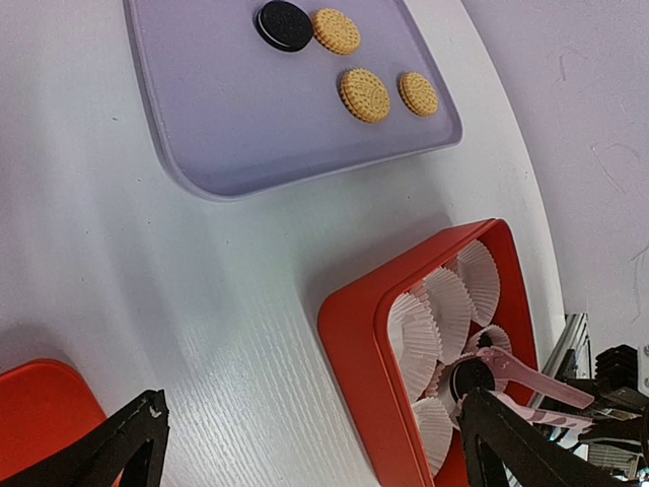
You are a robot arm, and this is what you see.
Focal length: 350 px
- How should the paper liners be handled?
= Touch them gently, as thin pleated paper crushes easily.
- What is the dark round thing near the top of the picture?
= It is a dark sandwich cookie with a pale filling.
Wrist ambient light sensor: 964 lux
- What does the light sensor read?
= The wrist ambient light sensor reads 964 lux.
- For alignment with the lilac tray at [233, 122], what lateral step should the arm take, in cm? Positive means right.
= -5.1
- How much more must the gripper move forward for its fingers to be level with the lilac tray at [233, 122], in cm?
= 15.2
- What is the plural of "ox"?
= Oxen
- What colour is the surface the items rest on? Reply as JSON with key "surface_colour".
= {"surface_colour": "white"}
